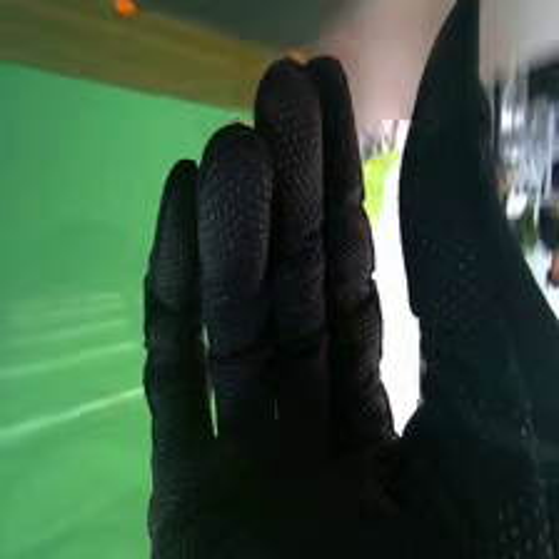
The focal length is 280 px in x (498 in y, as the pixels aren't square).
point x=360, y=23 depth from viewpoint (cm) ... 24.0
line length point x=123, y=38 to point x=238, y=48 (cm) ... 9.5
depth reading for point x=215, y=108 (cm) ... 37.1
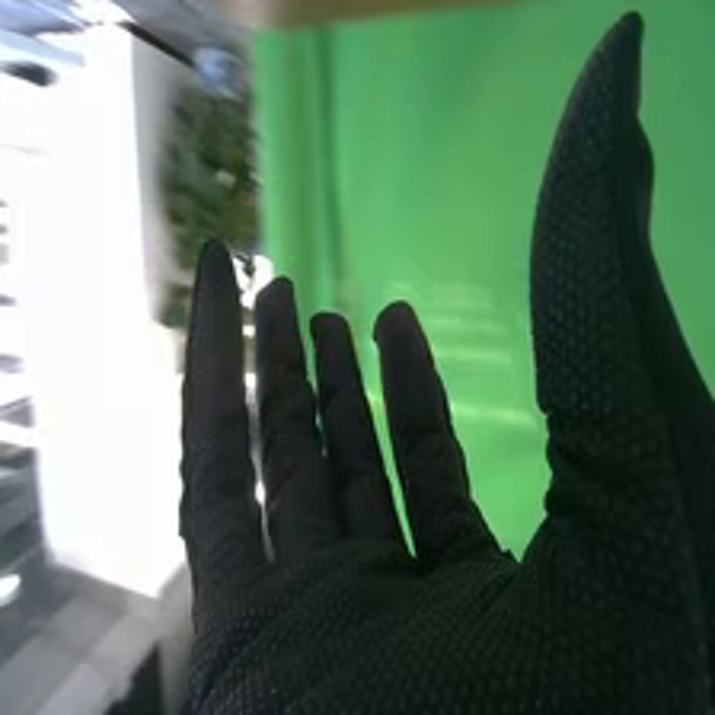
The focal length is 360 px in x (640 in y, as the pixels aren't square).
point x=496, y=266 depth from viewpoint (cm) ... 106.1
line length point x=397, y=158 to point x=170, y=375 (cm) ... 236.2
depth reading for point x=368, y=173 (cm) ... 114.5
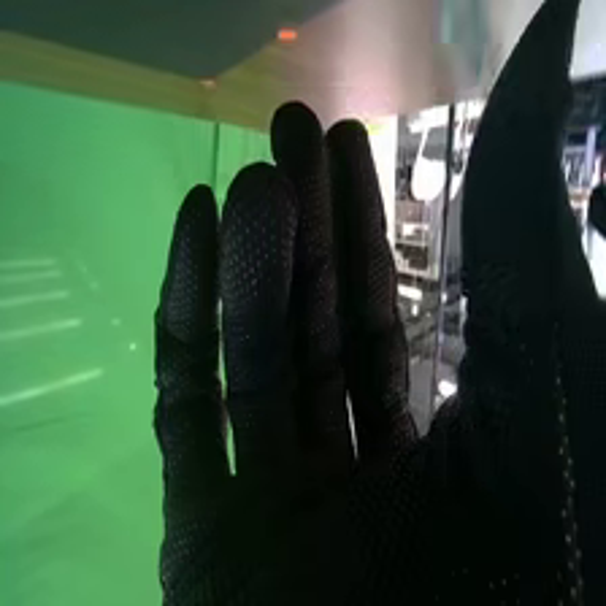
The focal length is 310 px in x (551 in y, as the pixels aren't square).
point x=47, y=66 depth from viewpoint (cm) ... 24.9
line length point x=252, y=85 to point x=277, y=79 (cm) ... 2.6
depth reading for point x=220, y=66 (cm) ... 26.4
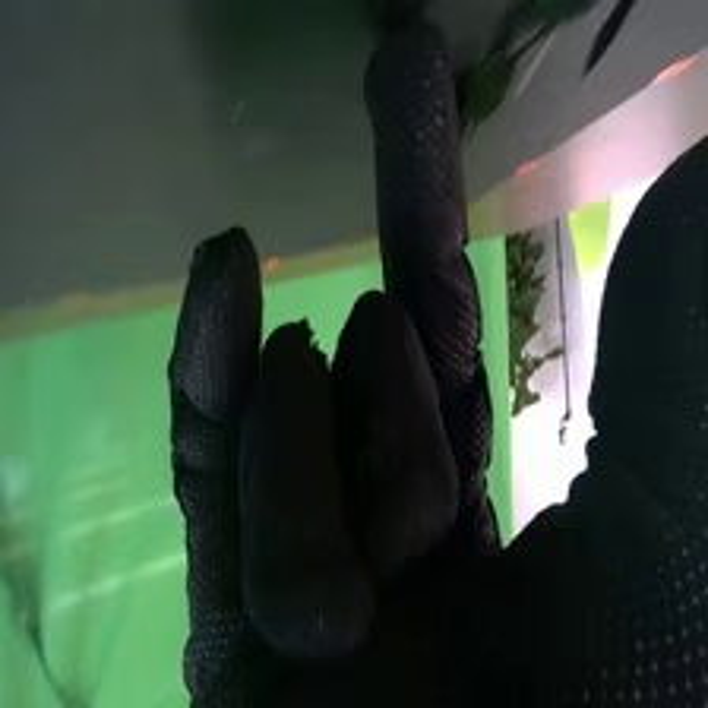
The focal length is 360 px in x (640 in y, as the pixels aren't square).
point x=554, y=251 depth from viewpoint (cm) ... 268.1
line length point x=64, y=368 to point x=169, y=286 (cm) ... 19.2
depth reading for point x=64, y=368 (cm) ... 38.9
